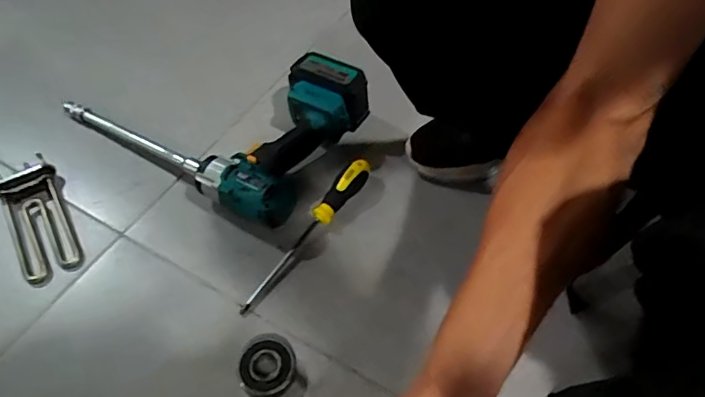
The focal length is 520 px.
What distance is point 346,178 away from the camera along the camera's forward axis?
25.72 inches

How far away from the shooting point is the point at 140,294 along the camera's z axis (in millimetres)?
588

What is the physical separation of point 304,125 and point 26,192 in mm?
366

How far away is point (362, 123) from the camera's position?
721 mm

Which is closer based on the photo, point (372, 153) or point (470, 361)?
point (470, 361)

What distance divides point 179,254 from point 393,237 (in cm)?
26.1

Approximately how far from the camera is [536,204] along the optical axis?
0.327 m

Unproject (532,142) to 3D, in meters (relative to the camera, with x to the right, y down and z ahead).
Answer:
(0.118, -0.037, 0.337)

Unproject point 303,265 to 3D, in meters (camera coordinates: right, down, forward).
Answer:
(-0.059, 0.079, 0.616)

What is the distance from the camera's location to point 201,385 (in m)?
0.531

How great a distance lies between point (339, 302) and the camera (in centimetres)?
58.7

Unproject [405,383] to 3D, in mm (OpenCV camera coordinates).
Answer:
(54, 190, 529)

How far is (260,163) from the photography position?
0.649 m

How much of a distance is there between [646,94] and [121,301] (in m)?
0.541

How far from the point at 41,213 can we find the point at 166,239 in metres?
0.174

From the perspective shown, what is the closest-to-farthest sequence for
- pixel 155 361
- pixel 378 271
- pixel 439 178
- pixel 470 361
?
1. pixel 470 361
2. pixel 155 361
3. pixel 378 271
4. pixel 439 178

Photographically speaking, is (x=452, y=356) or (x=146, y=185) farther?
(x=146, y=185)

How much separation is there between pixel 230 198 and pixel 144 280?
5.38 inches

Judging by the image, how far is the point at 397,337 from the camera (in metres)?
0.558

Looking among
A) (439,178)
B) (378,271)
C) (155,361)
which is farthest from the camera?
(439,178)

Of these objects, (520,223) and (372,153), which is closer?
(520,223)

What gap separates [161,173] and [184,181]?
0.112 feet

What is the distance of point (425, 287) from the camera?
59.1 cm
